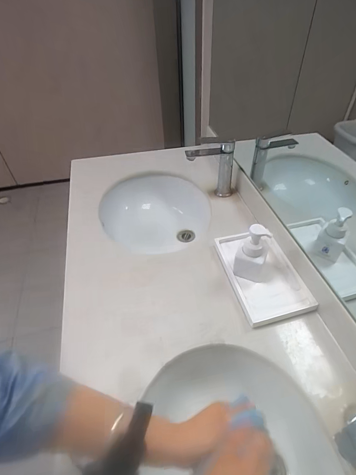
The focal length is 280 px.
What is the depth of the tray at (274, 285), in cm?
68.4
